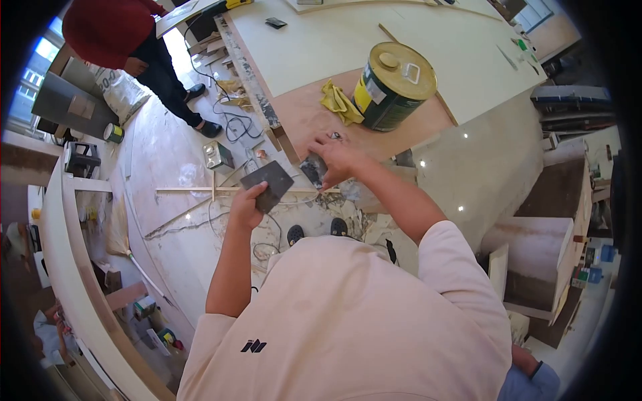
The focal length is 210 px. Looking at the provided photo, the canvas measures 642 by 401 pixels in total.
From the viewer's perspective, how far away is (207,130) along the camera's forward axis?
1.287 metres

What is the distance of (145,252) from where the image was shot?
1319mm

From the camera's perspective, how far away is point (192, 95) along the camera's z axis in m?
1.278

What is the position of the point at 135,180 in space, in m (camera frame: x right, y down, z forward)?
(-1.552, -0.186, 1.283)

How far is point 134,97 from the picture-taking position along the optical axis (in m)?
1.218

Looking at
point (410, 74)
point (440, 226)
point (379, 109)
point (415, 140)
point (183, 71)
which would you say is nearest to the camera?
point (440, 226)

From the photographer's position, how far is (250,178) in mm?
472

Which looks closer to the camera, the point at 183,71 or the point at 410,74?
the point at 410,74

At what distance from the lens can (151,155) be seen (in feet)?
4.228

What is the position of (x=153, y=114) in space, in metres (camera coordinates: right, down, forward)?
(-1.437, -0.789, 1.309)

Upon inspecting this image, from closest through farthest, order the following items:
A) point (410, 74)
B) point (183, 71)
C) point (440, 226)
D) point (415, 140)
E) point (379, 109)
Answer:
1. point (440, 226)
2. point (410, 74)
3. point (379, 109)
4. point (415, 140)
5. point (183, 71)

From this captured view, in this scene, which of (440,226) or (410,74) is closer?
(440,226)

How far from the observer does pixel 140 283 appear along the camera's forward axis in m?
1.296

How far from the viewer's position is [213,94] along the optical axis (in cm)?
134.3

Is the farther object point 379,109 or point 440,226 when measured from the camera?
point 379,109

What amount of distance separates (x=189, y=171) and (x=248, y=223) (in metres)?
1.141

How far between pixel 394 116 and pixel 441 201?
1.142 metres

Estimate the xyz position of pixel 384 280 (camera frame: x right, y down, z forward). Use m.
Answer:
(0.105, 0.117, 0.279)

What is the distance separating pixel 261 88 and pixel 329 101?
0.215 m

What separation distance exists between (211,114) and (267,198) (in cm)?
125.5

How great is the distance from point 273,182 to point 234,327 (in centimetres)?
32.8

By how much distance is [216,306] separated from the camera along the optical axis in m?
0.331

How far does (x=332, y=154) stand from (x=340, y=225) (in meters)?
0.895
